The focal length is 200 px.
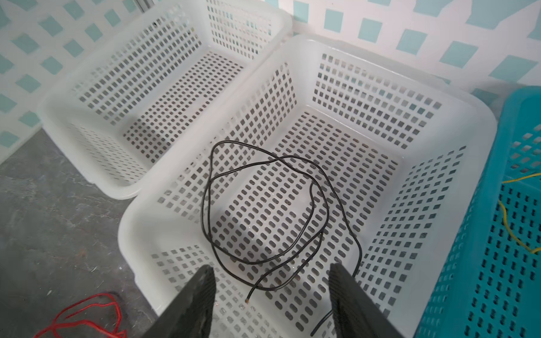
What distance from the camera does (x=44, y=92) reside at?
0.478 m

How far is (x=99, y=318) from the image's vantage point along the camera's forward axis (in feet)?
0.916

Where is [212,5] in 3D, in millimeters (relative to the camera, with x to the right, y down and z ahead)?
(-115, -303, 396)

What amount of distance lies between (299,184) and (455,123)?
20.5 cm

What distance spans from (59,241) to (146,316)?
0.654 feet

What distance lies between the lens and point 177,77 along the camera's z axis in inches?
17.29

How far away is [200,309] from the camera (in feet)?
0.230

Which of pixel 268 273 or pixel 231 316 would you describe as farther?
pixel 268 273

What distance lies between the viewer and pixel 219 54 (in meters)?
0.455

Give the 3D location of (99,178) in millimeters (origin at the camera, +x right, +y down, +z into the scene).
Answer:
(-201, 10, 239)

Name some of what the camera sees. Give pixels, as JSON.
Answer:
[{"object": "teal basket", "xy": [531, 96]}]

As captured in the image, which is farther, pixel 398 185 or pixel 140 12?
pixel 140 12

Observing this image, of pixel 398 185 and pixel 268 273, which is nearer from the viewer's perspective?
pixel 268 273

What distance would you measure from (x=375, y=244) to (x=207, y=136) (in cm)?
24.2

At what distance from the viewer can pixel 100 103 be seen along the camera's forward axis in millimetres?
364

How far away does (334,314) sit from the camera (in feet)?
0.228

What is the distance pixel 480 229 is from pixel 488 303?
13.3cm

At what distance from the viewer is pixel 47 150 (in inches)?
16.20
